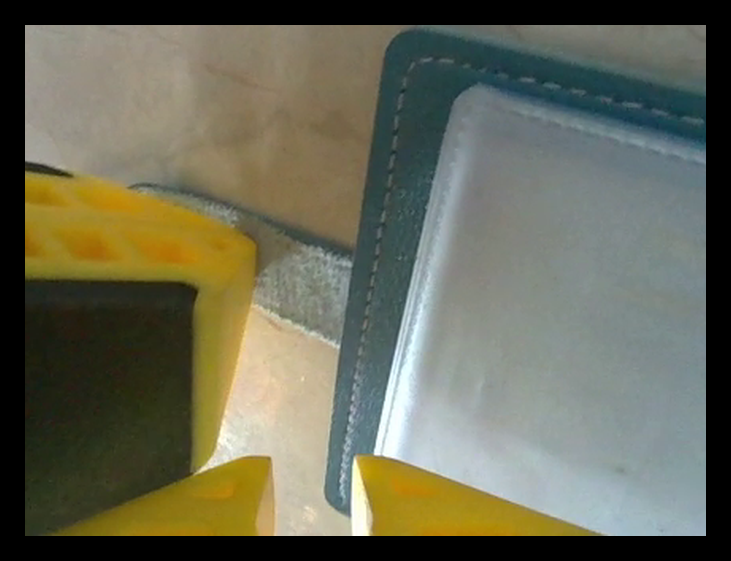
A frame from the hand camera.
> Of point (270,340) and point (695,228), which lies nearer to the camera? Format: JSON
{"answer": "point (695,228)"}
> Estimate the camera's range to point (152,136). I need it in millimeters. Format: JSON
{"answer_mm": 119}
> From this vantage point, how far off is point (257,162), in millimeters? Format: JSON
{"answer_mm": 110}
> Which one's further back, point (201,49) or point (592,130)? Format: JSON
{"answer": "point (201,49)"}
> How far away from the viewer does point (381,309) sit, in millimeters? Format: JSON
{"answer_mm": 104}
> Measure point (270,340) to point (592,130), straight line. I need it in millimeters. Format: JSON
{"answer_mm": 82}
